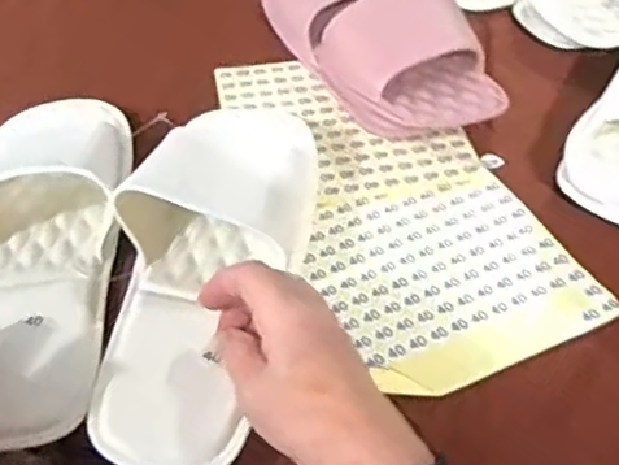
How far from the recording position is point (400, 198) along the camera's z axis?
0.524m

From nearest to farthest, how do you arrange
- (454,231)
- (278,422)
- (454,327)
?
1. (278,422)
2. (454,327)
3. (454,231)

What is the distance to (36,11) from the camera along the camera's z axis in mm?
655

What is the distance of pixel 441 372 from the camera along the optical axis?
431mm

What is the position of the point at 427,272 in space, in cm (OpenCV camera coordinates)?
(7.3, 2.5, 48.1)

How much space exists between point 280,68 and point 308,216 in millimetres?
179

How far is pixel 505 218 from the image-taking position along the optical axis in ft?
1.675

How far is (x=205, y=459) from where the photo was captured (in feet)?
1.271

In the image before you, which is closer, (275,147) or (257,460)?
(257,460)

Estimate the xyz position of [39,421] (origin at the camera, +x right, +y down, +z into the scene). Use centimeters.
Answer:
(-14.5, 10.2, 39.8)

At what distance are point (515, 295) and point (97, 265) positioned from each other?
0.257 metres

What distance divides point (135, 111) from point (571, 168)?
0.317 m

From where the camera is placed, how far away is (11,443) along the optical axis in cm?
39.0

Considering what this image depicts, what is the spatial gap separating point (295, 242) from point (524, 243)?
14.7 centimetres

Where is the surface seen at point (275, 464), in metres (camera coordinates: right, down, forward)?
(-0.021, 0.138, 0.454)

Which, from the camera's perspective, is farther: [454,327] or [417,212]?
[417,212]

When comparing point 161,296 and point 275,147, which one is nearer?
point 161,296

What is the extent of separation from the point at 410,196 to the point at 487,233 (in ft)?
0.185

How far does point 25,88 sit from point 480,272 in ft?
1.226

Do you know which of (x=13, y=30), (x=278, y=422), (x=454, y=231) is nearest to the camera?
(x=278, y=422)

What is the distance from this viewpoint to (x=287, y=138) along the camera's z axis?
520mm

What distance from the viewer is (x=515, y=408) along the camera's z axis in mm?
418

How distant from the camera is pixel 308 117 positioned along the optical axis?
1.892 feet
